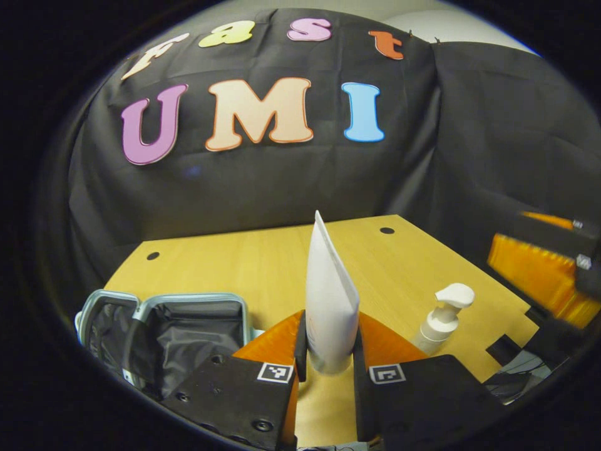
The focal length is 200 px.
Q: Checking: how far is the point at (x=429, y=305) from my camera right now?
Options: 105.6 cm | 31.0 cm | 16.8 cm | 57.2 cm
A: 31.0 cm
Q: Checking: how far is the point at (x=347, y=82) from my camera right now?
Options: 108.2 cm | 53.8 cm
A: 53.8 cm
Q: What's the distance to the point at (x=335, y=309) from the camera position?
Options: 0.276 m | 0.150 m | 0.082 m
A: 0.082 m
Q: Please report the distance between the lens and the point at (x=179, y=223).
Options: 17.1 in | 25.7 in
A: 25.7 in
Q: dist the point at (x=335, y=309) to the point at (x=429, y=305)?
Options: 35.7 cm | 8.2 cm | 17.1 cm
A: 35.7 cm
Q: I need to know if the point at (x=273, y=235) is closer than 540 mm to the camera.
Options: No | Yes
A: No
